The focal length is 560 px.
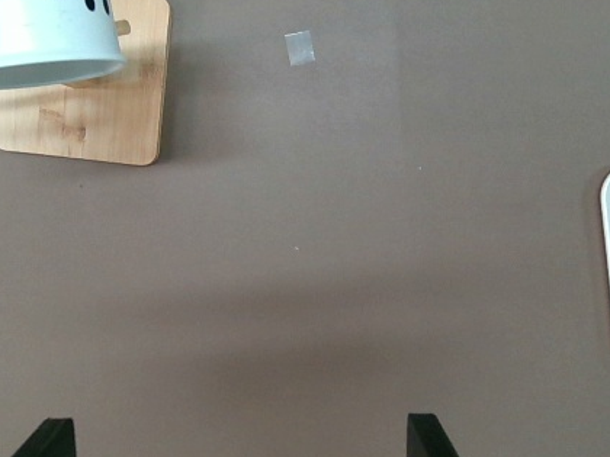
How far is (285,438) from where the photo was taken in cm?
57.3

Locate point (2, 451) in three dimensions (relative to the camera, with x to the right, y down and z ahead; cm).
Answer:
(-31.3, 23.1, 56.9)

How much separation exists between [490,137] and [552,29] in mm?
116

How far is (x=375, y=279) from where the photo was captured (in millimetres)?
557

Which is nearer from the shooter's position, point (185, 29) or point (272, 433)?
point (185, 29)

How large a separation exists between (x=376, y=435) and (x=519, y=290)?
202 millimetres

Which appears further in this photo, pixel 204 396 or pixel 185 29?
pixel 204 396

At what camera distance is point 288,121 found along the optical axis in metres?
0.540

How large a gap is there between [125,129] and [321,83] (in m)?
0.193

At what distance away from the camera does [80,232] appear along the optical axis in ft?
1.795

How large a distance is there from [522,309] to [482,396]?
0.096m

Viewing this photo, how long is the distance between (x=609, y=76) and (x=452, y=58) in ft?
0.492

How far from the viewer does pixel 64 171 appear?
0.541m

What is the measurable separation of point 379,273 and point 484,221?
0.371 feet

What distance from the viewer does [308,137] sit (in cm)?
54.2

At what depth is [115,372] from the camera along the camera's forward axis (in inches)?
22.14

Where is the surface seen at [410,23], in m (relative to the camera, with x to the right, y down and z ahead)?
(0.099, -0.194, 0.532)

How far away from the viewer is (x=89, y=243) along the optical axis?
21.59 inches

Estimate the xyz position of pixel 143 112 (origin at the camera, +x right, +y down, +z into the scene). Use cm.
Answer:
(-15.5, -11.1, 52.8)

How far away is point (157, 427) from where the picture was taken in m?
0.569

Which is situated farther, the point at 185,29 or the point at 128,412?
the point at 128,412
